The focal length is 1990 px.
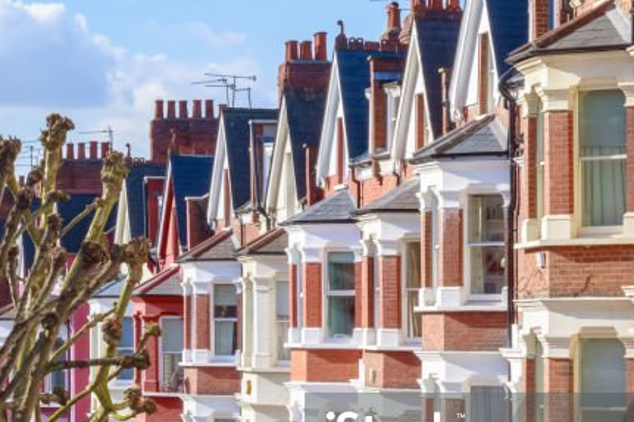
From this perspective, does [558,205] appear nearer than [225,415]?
Yes

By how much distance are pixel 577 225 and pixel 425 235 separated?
24.1 ft

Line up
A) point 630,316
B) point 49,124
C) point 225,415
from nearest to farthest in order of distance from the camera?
point 49,124, point 630,316, point 225,415

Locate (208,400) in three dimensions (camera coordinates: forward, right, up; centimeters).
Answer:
(4815, -263, -460)

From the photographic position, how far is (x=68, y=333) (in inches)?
2369

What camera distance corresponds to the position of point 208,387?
4835cm

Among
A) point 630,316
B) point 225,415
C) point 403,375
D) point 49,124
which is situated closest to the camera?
point 49,124

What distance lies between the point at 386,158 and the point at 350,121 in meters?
2.58

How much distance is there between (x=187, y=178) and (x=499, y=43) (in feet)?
78.7

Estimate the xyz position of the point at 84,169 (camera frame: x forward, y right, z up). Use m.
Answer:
(68.80, -8.05, 1.44)

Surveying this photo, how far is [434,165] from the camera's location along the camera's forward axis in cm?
3404

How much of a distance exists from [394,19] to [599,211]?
19.5m

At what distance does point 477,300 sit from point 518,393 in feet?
13.7

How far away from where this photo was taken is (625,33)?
27812 mm

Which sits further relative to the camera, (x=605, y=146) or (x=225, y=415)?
(x=225, y=415)

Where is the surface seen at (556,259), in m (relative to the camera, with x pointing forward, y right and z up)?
(28.07, 3.33, -0.68)

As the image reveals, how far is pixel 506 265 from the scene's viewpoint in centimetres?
3344

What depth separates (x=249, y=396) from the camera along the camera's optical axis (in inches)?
1779

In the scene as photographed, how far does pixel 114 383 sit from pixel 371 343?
20378 mm

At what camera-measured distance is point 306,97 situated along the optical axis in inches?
1925

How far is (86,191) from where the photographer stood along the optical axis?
68463 mm

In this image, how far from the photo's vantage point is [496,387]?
33607 millimetres
